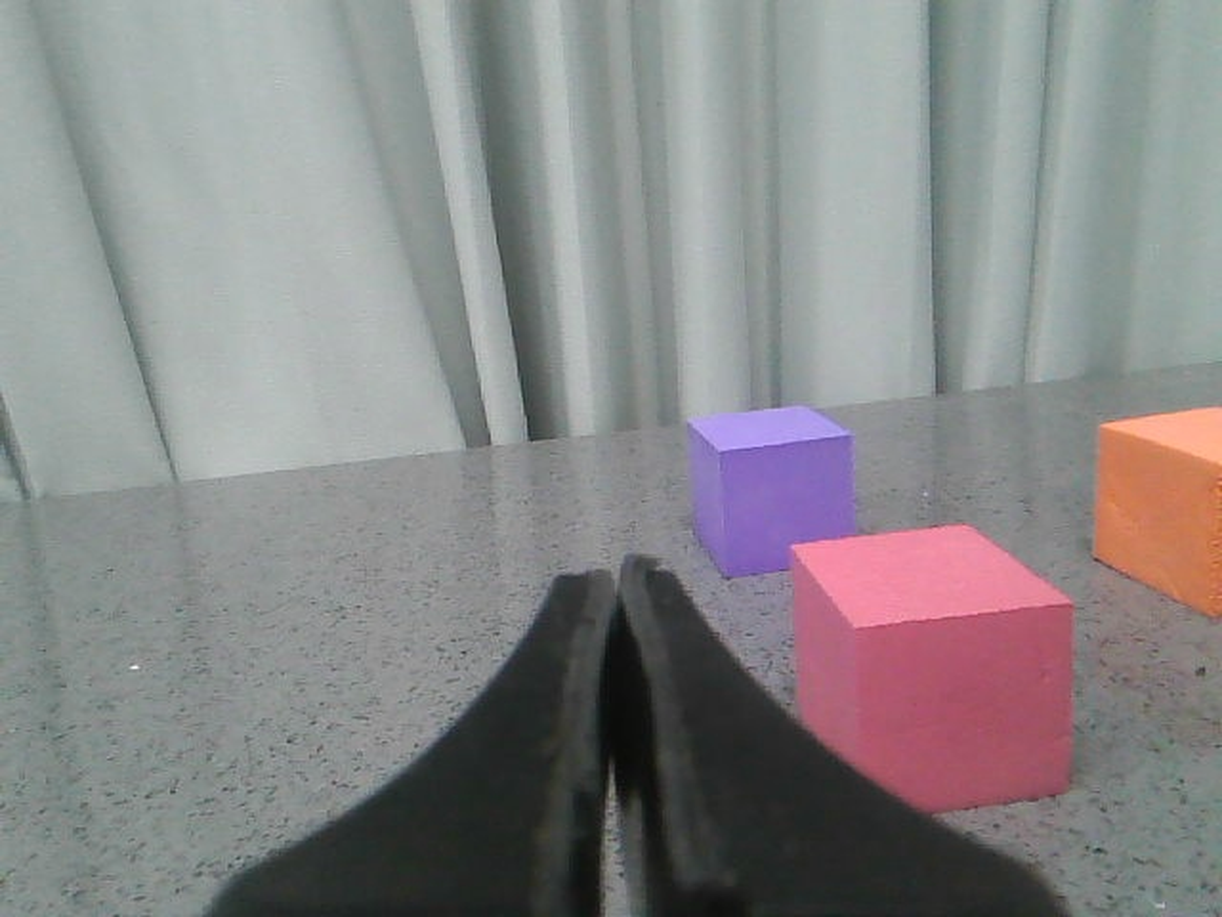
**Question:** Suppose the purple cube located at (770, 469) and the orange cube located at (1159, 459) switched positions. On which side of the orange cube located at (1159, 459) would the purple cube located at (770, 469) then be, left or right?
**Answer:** Right.

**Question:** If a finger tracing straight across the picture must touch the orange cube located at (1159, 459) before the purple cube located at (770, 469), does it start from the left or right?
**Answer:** Right.

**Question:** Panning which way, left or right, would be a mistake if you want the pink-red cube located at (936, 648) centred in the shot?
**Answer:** Left.

